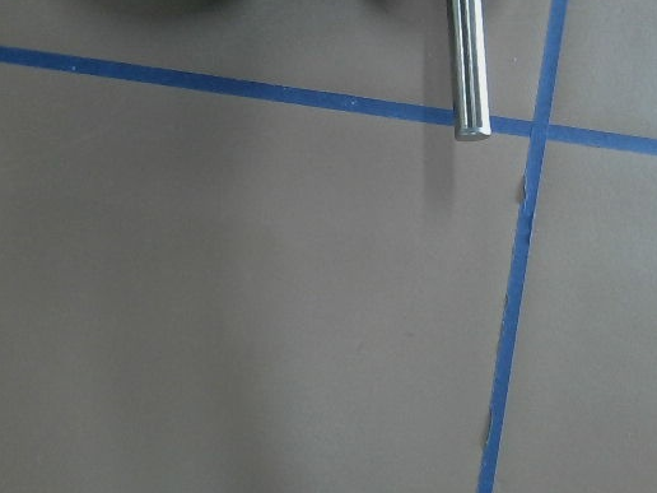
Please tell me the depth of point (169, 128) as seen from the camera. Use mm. 353 millimetres
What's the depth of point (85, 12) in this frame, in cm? 34.5 centimetres
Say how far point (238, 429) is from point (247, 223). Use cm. 12.9 centimetres
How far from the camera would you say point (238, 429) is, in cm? 37.0 centimetres
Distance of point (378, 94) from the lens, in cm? 35.9 centimetres
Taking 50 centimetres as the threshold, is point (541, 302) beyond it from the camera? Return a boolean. false
